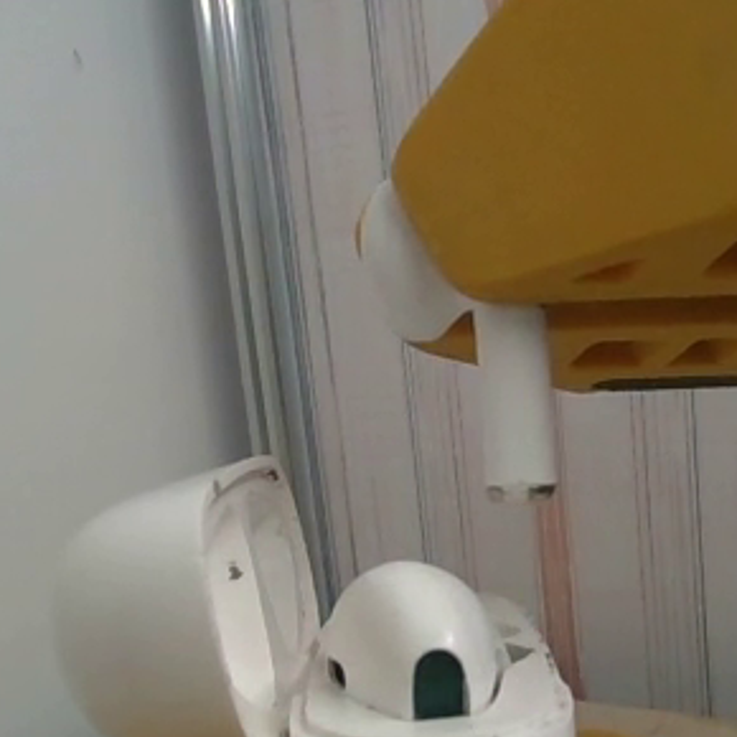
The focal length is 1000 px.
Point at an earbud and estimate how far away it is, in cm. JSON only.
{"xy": [410, 646], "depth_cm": 6.8}
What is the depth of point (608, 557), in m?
0.802
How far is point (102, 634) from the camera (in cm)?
7.0
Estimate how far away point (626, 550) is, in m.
0.794
